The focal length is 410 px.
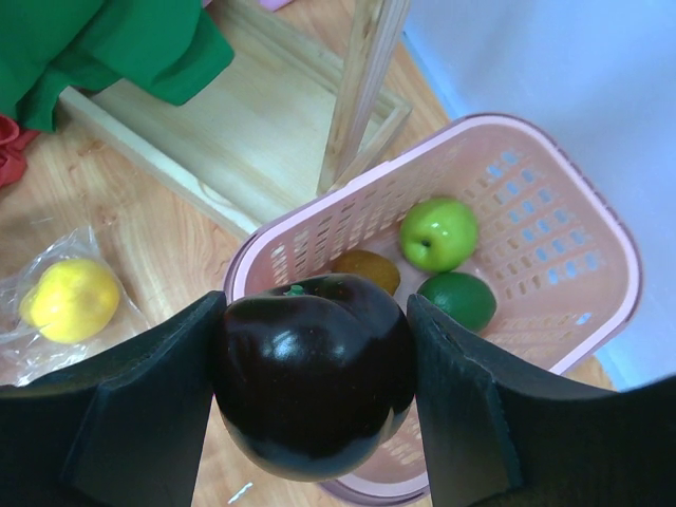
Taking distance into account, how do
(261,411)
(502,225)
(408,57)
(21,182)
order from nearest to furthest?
(261,411) < (502,225) < (21,182) < (408,57)

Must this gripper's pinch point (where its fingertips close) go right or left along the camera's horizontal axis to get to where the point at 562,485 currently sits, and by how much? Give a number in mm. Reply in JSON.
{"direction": "right", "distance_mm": 37}

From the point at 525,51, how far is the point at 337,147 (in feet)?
0.768

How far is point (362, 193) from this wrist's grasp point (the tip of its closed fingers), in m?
0.183

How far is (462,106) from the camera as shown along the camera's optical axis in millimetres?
540

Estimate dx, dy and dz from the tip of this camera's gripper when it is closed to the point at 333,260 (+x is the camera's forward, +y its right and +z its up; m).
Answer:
(0.287, 0.005, 0.009)

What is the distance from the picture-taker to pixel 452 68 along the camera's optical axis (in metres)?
0.524

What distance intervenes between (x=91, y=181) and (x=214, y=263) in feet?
0.554

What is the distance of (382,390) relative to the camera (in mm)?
112

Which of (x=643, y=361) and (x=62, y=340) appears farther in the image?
(x=643, y=361)

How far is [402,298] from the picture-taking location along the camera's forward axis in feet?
1.468

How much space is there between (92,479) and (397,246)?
413mm

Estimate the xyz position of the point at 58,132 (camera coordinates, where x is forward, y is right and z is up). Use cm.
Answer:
(46.6, -31.7, 13.5)

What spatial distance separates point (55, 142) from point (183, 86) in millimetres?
157

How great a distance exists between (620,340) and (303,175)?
408mm

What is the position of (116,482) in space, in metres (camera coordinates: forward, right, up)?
(0.073, -0.039, -0.042)

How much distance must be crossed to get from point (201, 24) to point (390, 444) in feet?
1.575

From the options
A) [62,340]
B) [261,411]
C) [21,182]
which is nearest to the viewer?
[261,411]

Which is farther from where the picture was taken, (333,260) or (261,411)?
(333,260)

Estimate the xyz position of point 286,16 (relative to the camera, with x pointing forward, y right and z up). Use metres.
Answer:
(0.553, -0.065, 0.317)

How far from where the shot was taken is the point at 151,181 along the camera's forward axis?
1.520ft

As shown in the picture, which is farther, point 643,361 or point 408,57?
point 408,57

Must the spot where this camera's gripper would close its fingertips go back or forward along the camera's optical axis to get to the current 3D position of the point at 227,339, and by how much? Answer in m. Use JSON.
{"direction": "back", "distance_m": 0.035}

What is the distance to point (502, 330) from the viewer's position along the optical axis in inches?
16.91

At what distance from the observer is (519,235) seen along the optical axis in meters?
0.402

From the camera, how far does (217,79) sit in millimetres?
504

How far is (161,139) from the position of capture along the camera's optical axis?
0.472 metres
